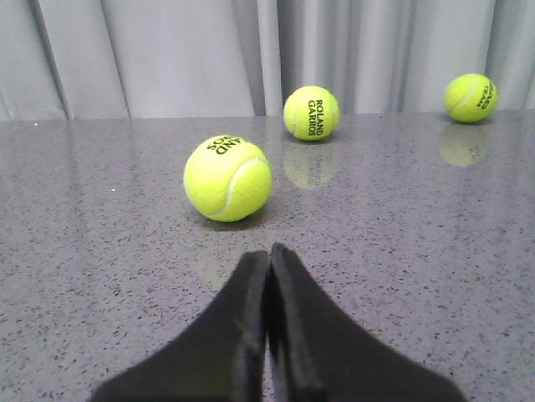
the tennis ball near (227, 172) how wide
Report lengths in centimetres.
6.7
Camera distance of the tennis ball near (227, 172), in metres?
0.295
